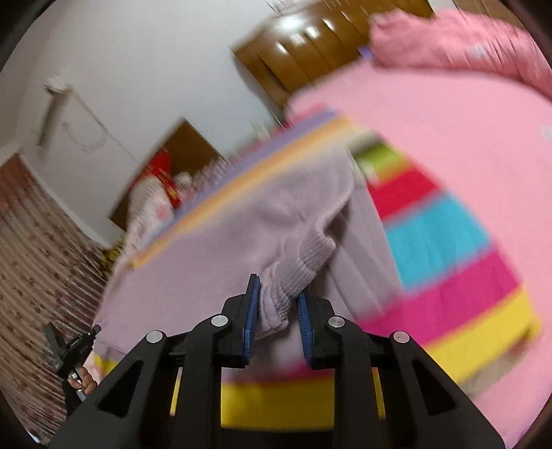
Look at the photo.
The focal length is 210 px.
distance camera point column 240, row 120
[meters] 1.536 meters
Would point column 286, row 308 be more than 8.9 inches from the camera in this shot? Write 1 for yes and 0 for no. 0
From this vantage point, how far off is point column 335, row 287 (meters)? 0.160 meters
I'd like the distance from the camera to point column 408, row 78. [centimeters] 54.4 centimeters
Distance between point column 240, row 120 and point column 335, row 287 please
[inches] 66.2 inches
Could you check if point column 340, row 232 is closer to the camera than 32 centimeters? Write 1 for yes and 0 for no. 1
